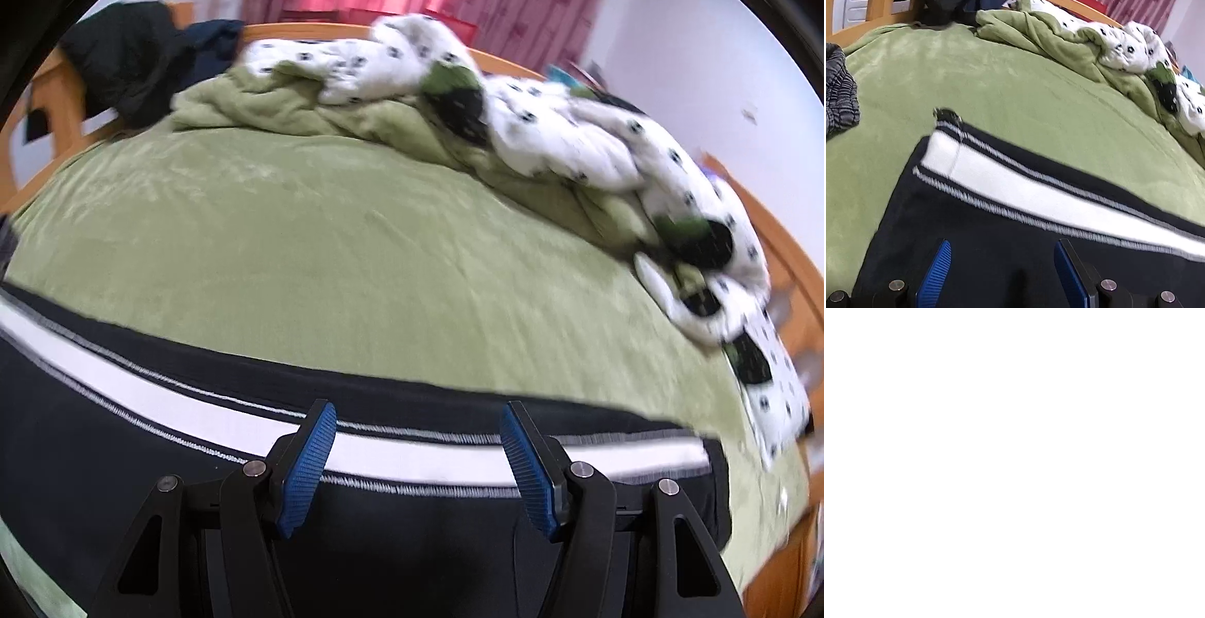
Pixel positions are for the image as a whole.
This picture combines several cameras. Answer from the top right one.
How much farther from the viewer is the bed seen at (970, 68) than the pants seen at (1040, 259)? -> about 25.2cm
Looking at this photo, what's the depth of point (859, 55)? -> about 30.7cm
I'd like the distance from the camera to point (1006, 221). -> about 16.0cm
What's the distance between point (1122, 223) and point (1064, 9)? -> about 94.6cm
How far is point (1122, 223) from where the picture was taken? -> about 20.4cm
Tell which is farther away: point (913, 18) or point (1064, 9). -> point (1064, 9)
